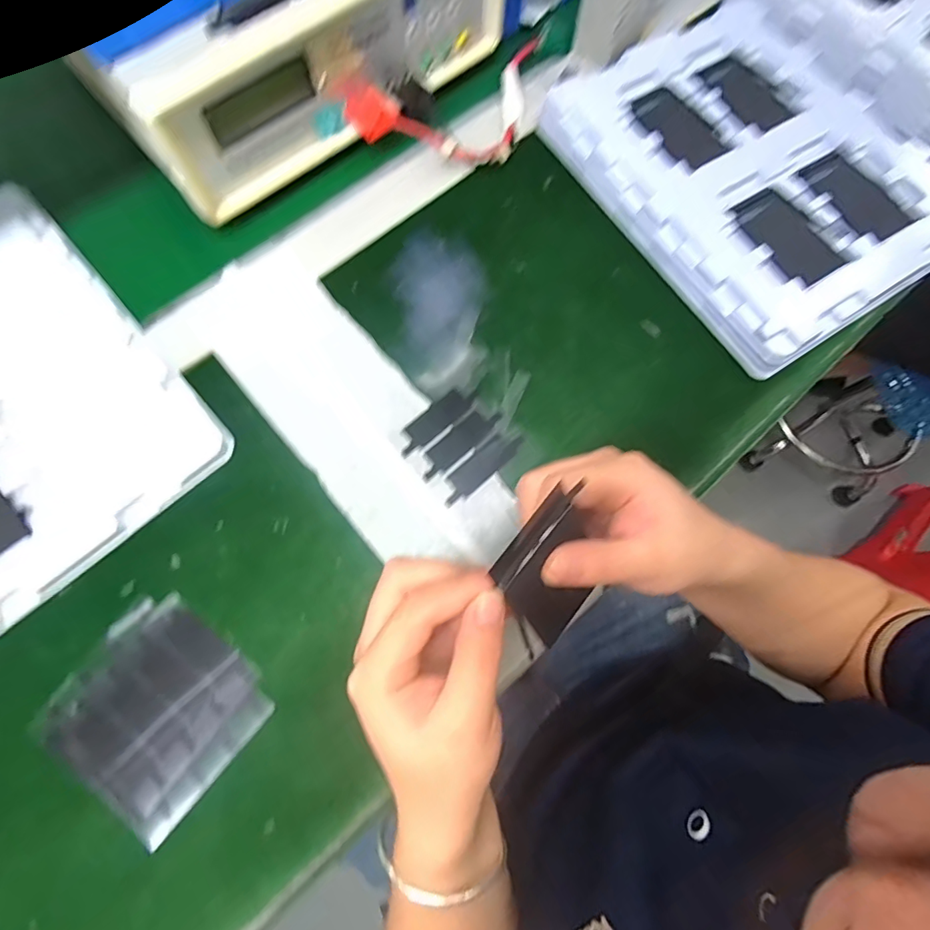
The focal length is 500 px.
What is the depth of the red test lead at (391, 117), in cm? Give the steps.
Opposite edges: (336, 85), (540, 42)
Physical span ≈ 16.5 cm
Apparent span = √((540 - 336)² + (85 - 42)²) = 208 px
Depth = focal length · physical span / apparent span = 500 · 16.5 / 208 = 39.7 cm
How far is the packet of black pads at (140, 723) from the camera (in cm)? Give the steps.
Opposite edges: (224, 637), (89, 792)
Physical span ≈ 11.8 cm
Apparent span = √((224 - 89)² + (792 - 637)²) = 206 px
Depth = focal length · physical span / apparent span = 500 · 11.8 / 206 = 28.6 cm
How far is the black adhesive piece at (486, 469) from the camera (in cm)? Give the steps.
Opposite edges: (446, 503), (521, 439)
Physical span ≈ 6.6 cm
Apparent span = √((521 - 446)² + (503 - 439)²) = 99 px
Depth = focal length · physical span / apparent span = 500 · 6.6 / 99 = 33.3 cm
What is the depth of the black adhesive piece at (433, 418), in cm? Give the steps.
Opposite edges: (402, 452), (473, 395)
Physical span ≈ 6.3 cm
Apparent span = √((473 - 402)² + (452 - 395)²) = 91 px
Depth = focal length · physical span / apparent span = 500 · 6.3 / 91 = 34.6 cm
